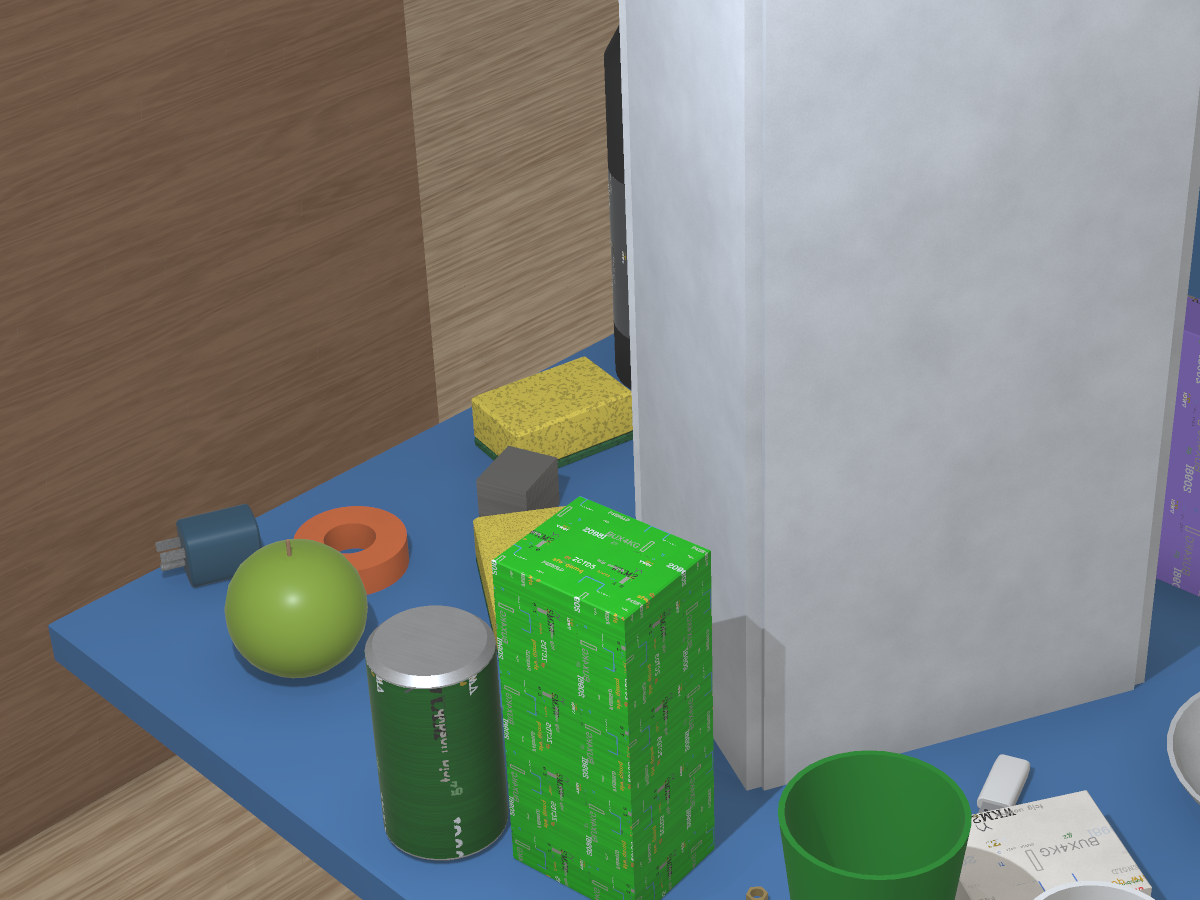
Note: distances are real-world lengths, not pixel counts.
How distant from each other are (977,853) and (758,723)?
0.136 meters

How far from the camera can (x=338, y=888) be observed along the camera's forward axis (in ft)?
8.368

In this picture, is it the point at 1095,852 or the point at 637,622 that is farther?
the point at 1095,852

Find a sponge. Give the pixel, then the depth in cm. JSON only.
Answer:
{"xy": [555, 413], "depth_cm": 154.4}

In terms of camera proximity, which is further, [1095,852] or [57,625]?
[57,625]

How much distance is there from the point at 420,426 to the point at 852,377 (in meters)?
1.681

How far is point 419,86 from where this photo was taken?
4.251 meters

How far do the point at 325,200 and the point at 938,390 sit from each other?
148.1 centimetres

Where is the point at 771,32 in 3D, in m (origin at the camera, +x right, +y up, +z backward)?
(0.075, 0.182, -1.053)

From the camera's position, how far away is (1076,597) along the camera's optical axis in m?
1.296

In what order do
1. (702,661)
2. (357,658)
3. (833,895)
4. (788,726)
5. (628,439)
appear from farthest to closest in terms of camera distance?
(628,439) > (357,658) > (788,726) > (702,661) > (833,895)

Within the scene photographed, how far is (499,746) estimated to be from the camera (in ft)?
4.055

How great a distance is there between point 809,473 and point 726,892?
22.0cm

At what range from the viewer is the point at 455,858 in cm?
124.7

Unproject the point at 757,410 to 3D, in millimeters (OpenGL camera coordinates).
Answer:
(76, 19, -1161)

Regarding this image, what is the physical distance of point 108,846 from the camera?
8.590ft

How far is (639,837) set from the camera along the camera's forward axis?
1.183m

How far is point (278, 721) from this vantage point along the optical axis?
1.352 m
